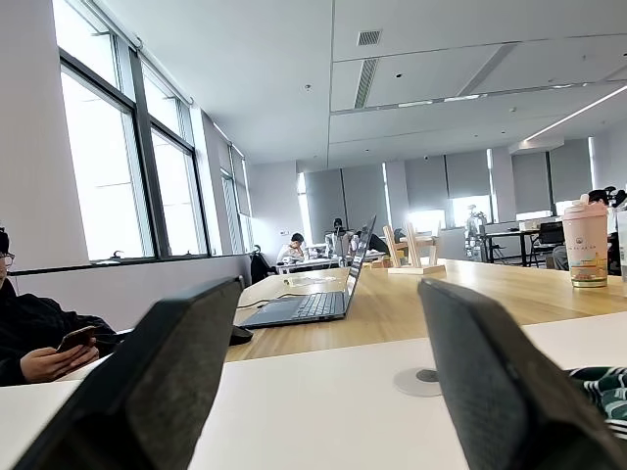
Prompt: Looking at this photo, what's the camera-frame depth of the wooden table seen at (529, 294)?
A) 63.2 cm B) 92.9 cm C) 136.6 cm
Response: A

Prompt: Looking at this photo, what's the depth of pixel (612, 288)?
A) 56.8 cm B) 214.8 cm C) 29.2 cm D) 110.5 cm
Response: A

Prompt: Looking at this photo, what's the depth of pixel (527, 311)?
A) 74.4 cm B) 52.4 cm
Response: B

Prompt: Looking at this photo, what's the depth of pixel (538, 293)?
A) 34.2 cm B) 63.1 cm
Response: B

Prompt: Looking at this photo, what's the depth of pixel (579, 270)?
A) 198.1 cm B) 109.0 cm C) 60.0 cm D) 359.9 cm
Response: C

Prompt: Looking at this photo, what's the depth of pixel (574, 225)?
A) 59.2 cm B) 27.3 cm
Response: A

